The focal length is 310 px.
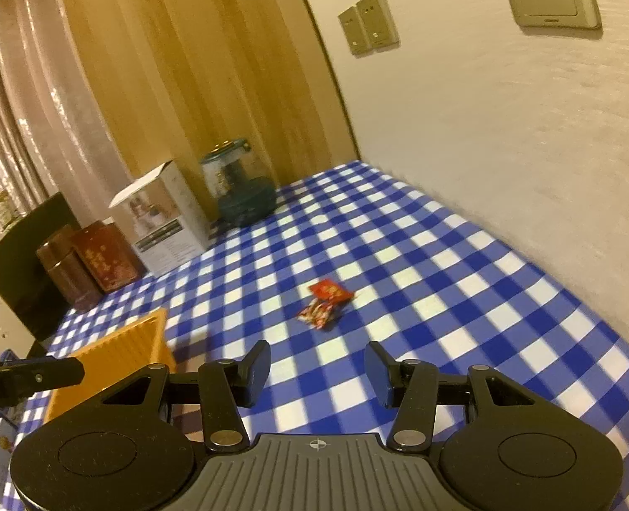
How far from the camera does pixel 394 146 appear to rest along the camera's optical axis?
21.14 inches

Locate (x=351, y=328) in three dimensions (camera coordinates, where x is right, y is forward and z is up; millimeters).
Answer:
(39, 316, -76)

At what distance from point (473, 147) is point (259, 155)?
48.0 cm

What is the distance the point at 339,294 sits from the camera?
0.348 meters

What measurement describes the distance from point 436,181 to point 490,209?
123 mm

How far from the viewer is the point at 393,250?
0.400 m

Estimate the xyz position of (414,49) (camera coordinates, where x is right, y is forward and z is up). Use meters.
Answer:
(0.128, 0.326, 0.269)

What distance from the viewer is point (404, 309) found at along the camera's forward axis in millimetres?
311

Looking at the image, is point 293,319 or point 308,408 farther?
point 293,319

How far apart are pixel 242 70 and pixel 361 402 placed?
0.648 meters

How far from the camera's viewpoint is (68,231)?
0.549 m

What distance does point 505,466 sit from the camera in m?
0.040

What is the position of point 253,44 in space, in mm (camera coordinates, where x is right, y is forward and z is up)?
(-130, 549, 456)

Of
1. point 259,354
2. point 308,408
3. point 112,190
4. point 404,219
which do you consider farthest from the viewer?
point 112,190

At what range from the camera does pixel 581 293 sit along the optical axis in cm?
22.3

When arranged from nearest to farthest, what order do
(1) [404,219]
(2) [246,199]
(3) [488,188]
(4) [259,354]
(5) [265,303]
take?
(4) [259,354] → (3) [488,188] → (5) [265,303] → (1) [404,219] → (2) [246,199]

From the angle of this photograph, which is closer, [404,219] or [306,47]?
[404,219]

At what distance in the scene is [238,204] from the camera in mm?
580

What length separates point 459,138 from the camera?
0.341 meters

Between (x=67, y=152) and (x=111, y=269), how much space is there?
3.807 ft

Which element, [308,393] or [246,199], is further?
[246,199]

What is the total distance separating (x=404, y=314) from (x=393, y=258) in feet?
0.322

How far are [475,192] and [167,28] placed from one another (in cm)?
66.7
